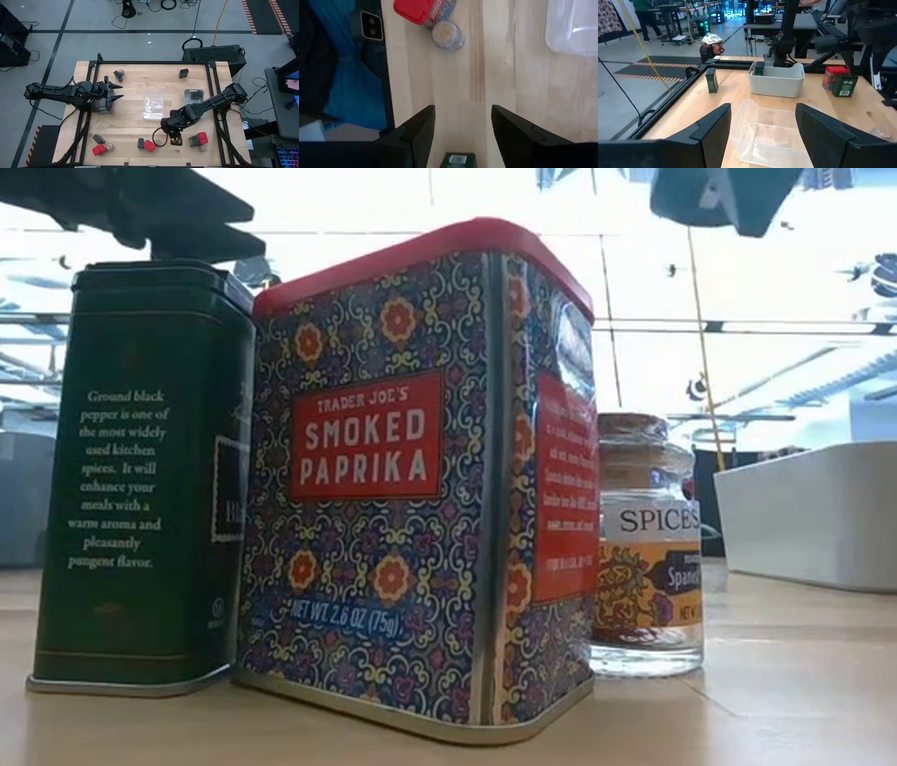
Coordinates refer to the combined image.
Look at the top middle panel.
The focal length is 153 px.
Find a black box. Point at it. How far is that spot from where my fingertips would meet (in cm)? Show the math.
Where the fingertips would meet: at (464, 109), depth ≈ 10.9 cm
Black box: at (458, 160), depth ≈ 26.4 cm
Forward = object depth - fingertip depth = 26.4 - 10.9 = 15.5 cm
Right of the fingertips ≈ 0.5 cm
Down from the fingertips ≈ 11.5 cm
Total distance = sqrt(forward^2 + right^2 + down^2) = sqrt(15.5^2 + 0.5^2 + 11.5^2) = 19.3 cm
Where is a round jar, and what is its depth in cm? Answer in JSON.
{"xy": [447, 34], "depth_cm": 19.9}
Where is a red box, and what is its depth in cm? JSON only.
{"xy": [423, 9], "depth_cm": 18.1}
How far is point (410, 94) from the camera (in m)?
0.293
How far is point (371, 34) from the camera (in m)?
0.257
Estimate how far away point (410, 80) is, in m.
0.289
